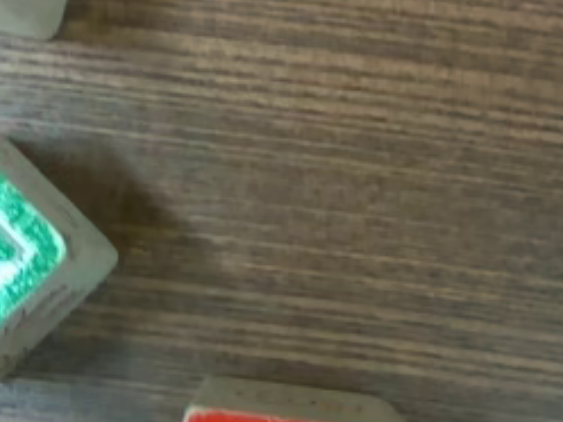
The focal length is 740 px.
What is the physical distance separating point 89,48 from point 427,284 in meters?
0.069

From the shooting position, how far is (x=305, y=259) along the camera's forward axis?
4.77 inches

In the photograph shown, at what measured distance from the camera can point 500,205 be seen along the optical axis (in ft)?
0.401

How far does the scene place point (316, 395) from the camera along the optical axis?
0.358 feet

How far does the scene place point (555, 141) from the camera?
0.405ft

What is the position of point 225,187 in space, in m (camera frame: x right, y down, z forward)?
(-0.009, -0.004, 0.122)

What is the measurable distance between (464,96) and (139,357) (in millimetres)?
69

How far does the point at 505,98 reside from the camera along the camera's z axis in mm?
124

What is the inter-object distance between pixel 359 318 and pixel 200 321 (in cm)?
2.6

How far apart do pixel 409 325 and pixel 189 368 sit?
0.037m

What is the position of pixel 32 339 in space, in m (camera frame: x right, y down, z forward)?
(-0.038, 0.020, 0.112)

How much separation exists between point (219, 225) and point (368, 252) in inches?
0.99

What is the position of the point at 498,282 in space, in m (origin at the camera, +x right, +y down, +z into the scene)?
(0.036, 0.012, 0.121)

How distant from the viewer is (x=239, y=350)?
120 mm

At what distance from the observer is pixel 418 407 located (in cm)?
11.9

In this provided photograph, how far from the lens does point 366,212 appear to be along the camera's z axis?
122 millimetres

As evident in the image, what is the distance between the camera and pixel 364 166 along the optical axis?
123 mm

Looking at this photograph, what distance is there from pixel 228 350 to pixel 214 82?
0.044 metres
